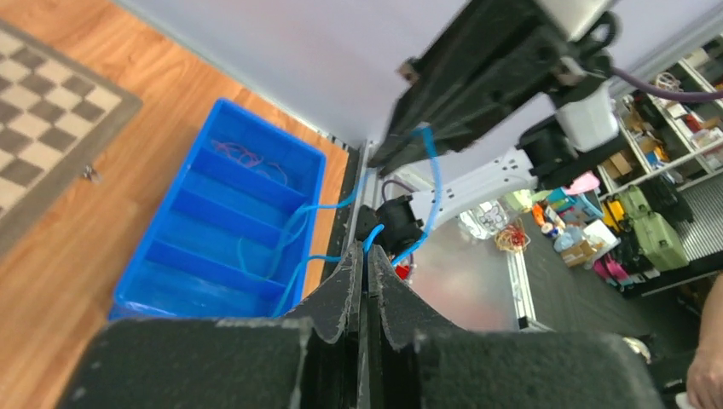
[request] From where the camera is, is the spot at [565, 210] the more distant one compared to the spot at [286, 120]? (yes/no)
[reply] yes
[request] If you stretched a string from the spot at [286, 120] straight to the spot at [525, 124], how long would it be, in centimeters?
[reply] My estimate is 52.4 cm.
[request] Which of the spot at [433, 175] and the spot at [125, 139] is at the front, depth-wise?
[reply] The nearer one is the spot at [125, 139].
